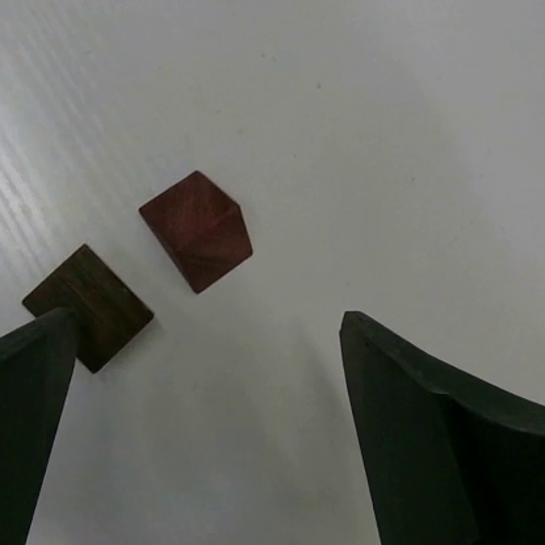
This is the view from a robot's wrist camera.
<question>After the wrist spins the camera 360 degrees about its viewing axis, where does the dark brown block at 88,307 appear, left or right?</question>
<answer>Left.</answer>
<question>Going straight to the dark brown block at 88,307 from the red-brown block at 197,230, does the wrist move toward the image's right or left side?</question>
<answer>Left.</answer>
